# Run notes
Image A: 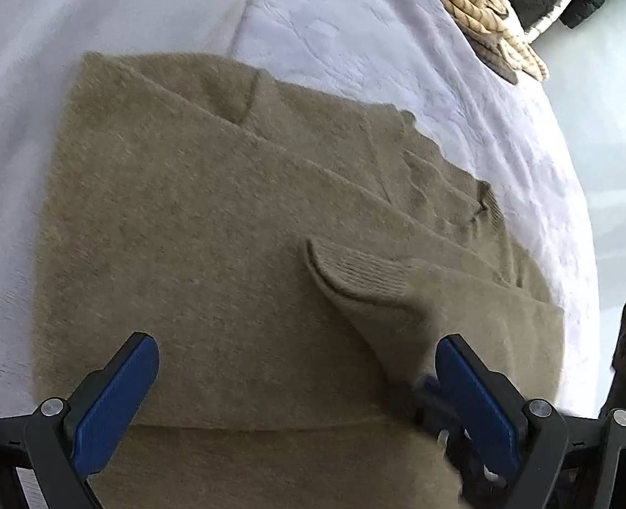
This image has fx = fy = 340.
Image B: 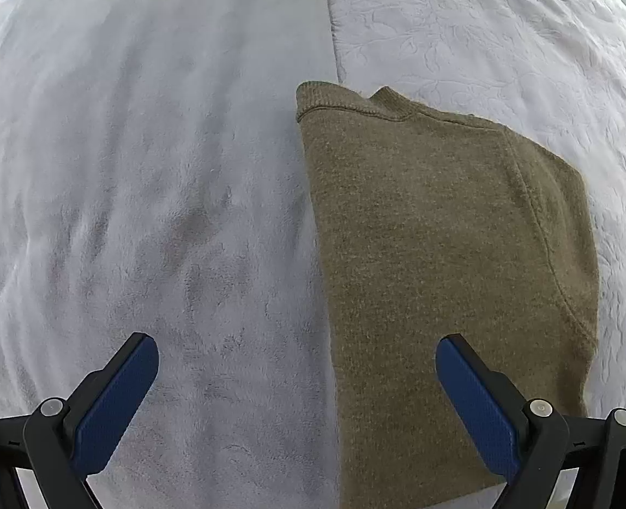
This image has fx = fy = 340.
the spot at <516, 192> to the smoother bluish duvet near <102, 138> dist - 14.0 inches
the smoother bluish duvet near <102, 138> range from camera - 9.4 inches
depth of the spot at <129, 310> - 8.6 inches
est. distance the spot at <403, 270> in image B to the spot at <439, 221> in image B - 1.8 inches
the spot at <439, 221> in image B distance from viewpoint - 8.6 inches
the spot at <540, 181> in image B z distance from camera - 9.3 inches
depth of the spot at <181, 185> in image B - 9.5 inches
